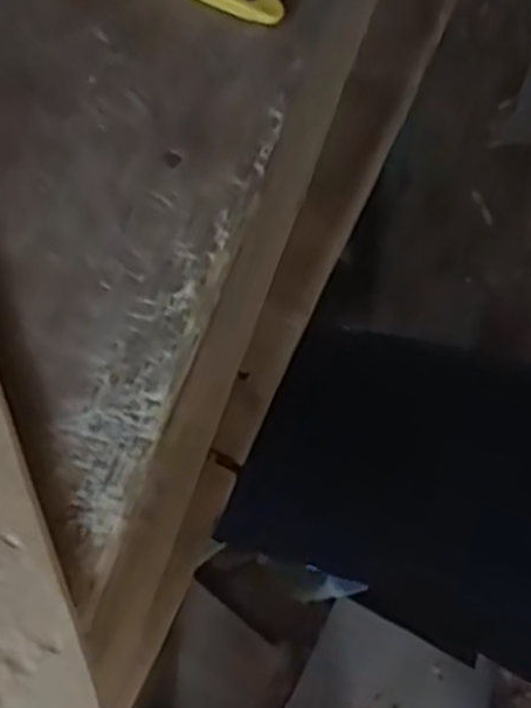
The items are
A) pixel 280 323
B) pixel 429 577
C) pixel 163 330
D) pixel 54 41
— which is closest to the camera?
pixel 163 330

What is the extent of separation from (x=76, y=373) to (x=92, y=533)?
0.176 ft

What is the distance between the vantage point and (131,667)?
366 millimetres

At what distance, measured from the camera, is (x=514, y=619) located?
530mm

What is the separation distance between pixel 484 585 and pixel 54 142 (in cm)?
35.5

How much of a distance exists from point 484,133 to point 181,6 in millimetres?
856

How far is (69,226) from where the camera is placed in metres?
0.328

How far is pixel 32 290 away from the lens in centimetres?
32.2

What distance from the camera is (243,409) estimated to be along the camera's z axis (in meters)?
0.411

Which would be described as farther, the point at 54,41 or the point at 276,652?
the point at 276,652

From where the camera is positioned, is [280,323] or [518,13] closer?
[280,323]

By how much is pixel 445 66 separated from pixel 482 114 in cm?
7.8

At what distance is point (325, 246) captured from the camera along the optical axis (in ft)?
1.382

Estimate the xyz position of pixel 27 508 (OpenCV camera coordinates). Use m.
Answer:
(-0.076, 0.049, 0.297)

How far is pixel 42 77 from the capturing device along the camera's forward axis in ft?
1.135

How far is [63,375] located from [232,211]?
0.082m

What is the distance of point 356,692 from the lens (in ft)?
3.102

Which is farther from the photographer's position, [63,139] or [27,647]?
[63,139]

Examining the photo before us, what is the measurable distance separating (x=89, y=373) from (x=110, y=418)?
17 millimetres

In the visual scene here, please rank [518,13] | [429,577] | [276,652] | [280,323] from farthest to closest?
[518,13]
[276,652]
[429,577]
[280,323]

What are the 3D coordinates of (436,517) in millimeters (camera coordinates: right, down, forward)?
(101, 96, 540)

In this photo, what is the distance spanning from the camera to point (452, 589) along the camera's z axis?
21.26 inches

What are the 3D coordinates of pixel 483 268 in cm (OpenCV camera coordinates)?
(25.3, -9.9, 105.1)
